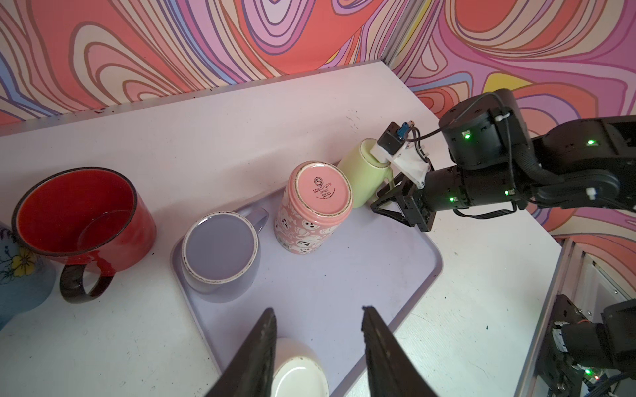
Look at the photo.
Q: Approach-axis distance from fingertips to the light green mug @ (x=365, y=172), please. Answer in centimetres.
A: 26.1 cm
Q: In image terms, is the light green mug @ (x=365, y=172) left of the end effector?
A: no
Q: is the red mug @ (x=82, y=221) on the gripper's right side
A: no
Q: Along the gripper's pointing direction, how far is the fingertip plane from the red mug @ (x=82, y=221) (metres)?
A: 0.165 m
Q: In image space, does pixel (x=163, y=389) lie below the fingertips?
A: yes
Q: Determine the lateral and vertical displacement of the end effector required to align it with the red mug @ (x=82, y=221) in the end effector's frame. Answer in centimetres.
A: left by 27.9 cm; down by 5.7 cm
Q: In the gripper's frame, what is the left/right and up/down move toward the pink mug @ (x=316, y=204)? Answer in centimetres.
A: left by 0.1 cm; down by 3.8 cm
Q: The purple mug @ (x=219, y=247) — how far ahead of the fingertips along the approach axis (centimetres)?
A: 12.6 cm
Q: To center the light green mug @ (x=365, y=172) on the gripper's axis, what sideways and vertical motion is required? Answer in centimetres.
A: right by 7.5 cm; down by 3.9 cm
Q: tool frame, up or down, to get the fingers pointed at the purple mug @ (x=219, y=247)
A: down
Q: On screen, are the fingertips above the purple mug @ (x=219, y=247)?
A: no
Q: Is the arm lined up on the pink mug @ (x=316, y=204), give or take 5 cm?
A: yes
